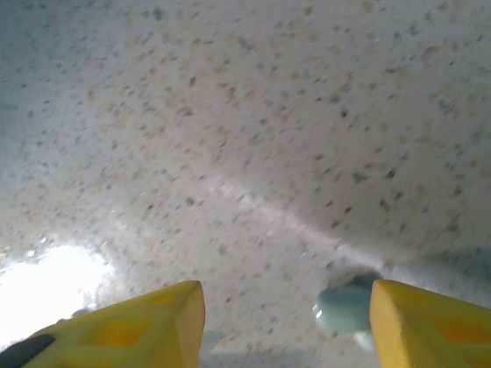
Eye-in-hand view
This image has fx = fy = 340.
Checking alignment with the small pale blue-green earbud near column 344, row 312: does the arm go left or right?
right
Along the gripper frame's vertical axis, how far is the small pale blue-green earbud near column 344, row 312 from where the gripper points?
down by 2.9 centimeters
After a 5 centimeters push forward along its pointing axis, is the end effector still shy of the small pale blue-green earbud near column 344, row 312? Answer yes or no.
no
